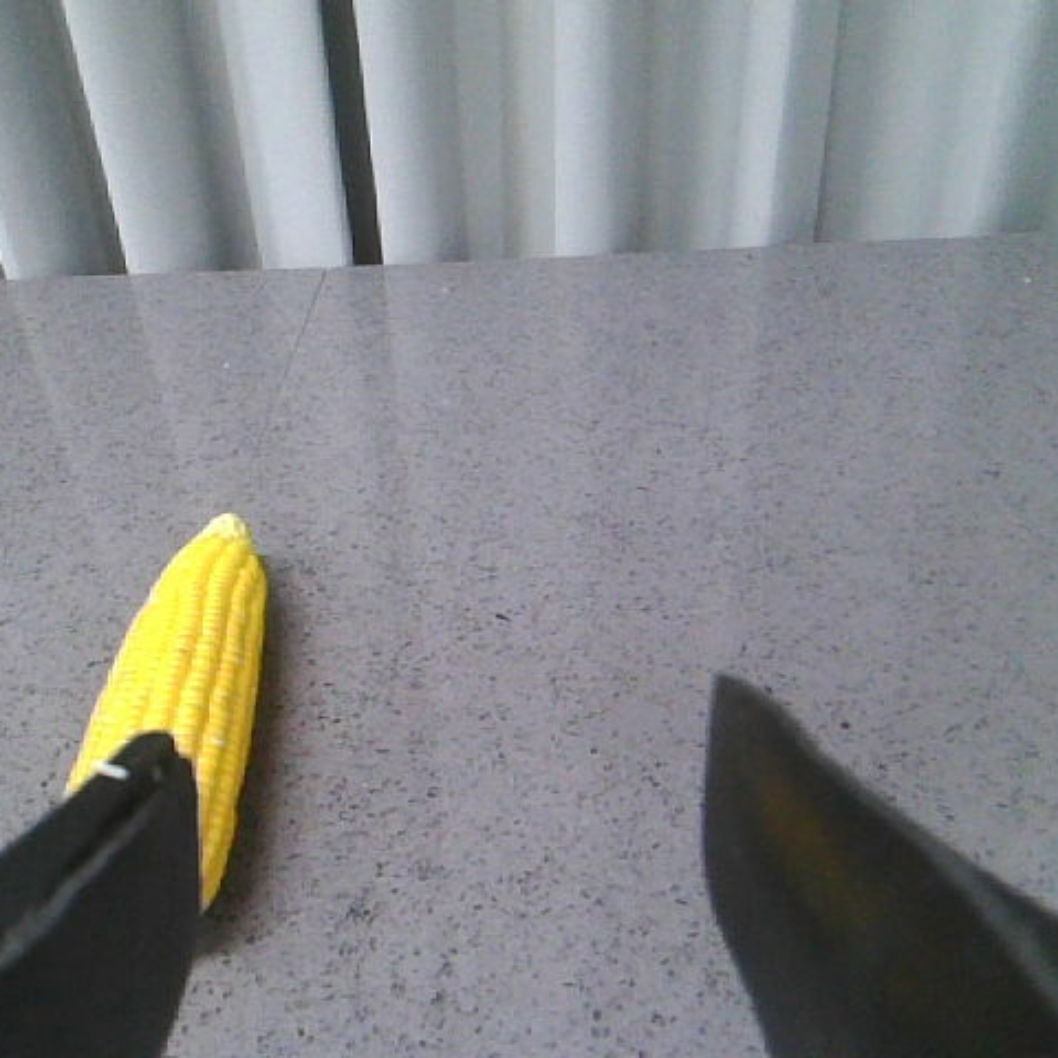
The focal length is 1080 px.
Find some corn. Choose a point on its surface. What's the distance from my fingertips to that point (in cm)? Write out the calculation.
Where the fingertips would meet: at (464, 801), depth ~ 11.7 cm
Corn: at (186, 666), depth ~ 33.9 cm
Ahead = object depth - fingertip depth = 33.9 - 11.7 = 22.2 cm
Right of the fingertips ~ -8.1 cm
Down from the fingertips ~ 1.9 cm
Distance = sqrt(ahead**2 + right**2 + down**2) = sqrt(22.2**2 + (-8.1)**2 + 1.9**2) = 23.7 cm
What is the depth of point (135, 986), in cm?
9.6
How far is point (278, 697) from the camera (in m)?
0.392
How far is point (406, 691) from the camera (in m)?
0.390
